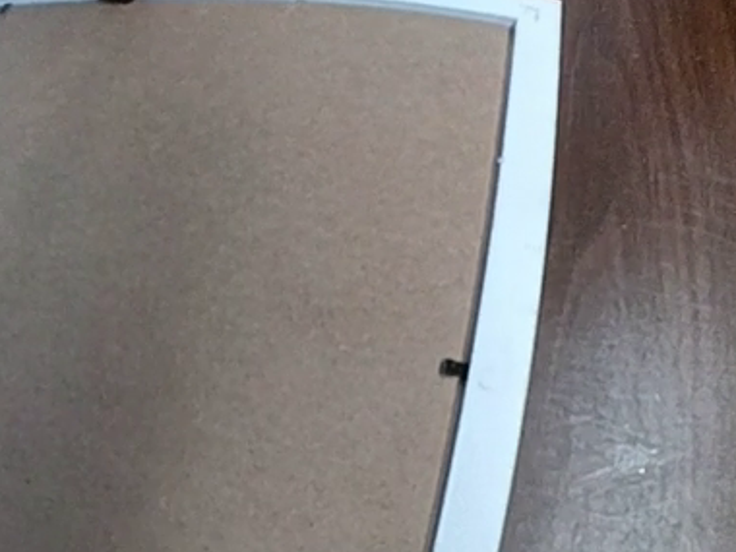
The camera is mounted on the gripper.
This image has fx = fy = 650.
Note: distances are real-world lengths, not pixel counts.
Distance of pixel [250, 31] relative to pixel [574, 485]? Round it.
Answer: 19 centimeters
What's nearer the camera in this picture, pixel [55, 214] or pixel [574, 485]?
Answer: pixel [574, 485]
Okay, pixel [184, 430] versus pixel [250, 31]: which one's closer to the camera?
Answer: pixel [184, 430]
